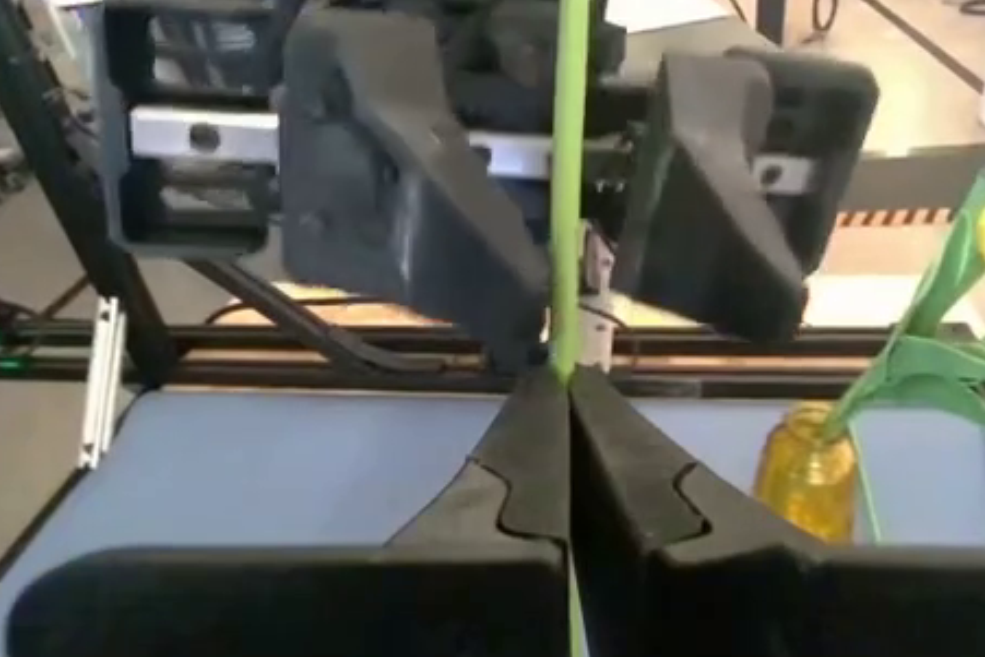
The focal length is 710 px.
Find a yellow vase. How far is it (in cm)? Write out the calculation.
Location: (804, 479)
Edges: (758, 466), (858, 475)
Span in the image = √((858 − 758)² + (475 − 466)²) = 100 px
Real span ≈ 5.7 cm
Depth = focal length × real span / span in the image = 710 × 5.7 / 100 = 40.5 cm
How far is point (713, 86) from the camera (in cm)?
14.5
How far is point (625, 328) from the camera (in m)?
0.659
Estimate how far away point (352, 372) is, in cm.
64.9
